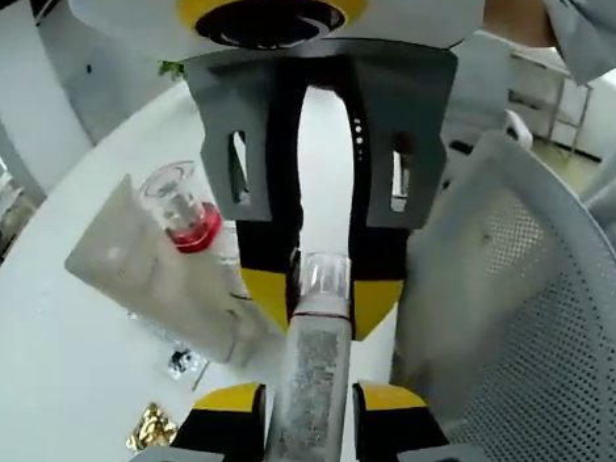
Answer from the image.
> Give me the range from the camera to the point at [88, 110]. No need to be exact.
about 2166mm
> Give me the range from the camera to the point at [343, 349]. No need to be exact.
about 104mm
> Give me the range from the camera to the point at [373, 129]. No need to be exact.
about 81mm
